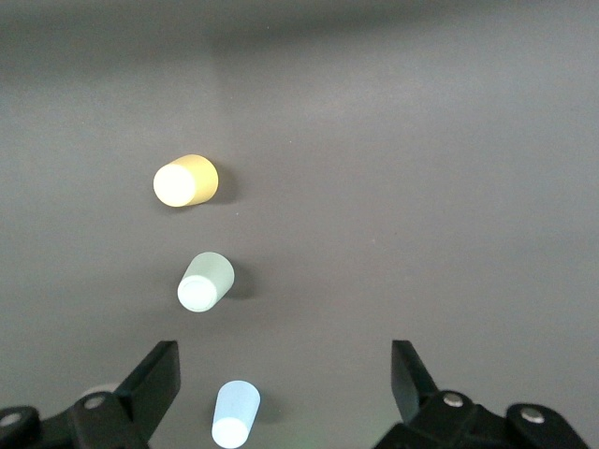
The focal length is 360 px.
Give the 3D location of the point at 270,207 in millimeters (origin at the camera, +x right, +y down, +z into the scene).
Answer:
(-50, -29, 572)

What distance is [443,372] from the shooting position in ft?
2.108

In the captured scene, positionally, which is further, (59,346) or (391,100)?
(59,346)

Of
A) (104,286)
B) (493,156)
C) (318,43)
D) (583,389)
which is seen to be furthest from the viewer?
(583,389)

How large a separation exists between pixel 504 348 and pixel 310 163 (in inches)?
18.52

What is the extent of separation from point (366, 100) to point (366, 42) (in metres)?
0.080

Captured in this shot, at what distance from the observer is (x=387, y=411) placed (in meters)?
0.658

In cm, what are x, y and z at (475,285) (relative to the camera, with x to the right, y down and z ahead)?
(29.3, 10.1, 60.7)

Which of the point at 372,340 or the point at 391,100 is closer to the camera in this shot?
the point at 391,100

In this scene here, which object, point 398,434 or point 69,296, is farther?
point 69,296

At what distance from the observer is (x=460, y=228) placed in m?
0.584

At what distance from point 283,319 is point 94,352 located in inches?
13.19

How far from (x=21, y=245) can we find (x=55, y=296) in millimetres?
99

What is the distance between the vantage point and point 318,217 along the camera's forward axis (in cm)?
57.7

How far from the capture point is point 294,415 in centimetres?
65.8

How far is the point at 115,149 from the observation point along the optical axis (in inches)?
21.62

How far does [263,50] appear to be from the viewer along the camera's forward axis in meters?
0.521

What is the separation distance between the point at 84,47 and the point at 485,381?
2.785ft

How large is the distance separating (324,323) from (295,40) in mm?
447

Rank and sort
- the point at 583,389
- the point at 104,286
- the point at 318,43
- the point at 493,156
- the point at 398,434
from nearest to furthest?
the point at 398,434 → the point at 318,43 → the point at 493,156 → the point at 104,286 → the point at 583,389

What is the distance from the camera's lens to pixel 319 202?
572 millimetres

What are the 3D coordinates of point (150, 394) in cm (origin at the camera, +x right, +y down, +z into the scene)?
(-5.3, 5.9, 12.5)

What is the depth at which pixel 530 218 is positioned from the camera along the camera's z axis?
58.2 cm
